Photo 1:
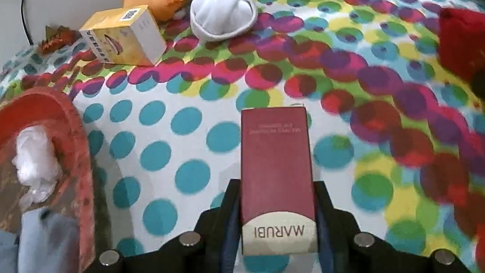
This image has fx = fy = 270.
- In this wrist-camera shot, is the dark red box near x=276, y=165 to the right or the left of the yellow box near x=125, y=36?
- right
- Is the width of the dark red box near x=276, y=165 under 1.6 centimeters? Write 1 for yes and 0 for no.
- 0
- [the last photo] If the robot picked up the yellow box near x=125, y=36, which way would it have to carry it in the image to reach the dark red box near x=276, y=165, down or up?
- down
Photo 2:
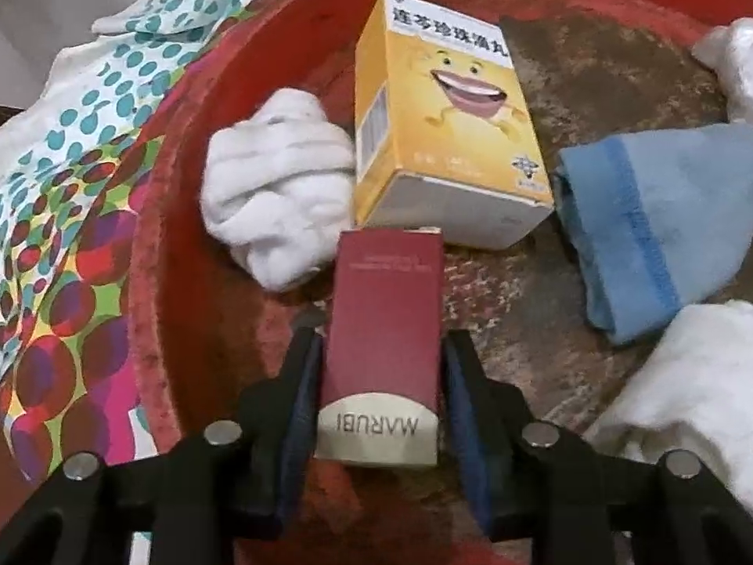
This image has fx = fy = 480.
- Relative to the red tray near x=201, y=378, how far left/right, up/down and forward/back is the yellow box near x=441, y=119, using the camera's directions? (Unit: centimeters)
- right 6.4 centimeters / up 7.0 centimeters / forward 1.3 centimeters
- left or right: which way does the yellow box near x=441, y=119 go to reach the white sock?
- left
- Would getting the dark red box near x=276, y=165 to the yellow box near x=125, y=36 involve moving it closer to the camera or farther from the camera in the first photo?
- farther
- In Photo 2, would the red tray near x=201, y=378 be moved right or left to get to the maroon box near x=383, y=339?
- right
